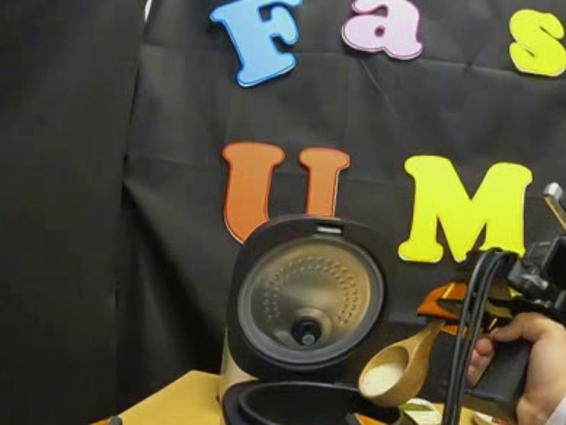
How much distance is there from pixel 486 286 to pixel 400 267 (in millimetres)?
715

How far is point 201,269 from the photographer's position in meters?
1.10

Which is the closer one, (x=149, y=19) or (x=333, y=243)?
(x=333, y=243)

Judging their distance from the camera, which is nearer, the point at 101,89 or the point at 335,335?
the point at 335,335

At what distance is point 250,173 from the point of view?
114.4cm

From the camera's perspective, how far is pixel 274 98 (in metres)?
1.17

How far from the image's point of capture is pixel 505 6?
1116mm

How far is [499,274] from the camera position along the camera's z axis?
14.98 inches

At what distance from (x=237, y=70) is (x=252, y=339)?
0.86m

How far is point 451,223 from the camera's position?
1.07 metres

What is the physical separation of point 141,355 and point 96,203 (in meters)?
0.45

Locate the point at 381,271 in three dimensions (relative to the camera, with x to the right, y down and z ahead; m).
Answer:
(0.135, 0.090, 0.617)

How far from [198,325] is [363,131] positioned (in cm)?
68.3

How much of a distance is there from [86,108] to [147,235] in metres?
0.39

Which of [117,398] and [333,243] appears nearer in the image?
[333,243]

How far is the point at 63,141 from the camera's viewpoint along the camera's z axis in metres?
0.97

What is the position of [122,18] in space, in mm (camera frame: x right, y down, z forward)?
(-427, -608, 1115)

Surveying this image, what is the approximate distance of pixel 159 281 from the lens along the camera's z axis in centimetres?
111.6

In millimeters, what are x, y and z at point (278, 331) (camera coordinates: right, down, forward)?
(-5, 192, 643)

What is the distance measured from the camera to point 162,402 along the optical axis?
2.499ft

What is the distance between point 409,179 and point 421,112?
0.669ft
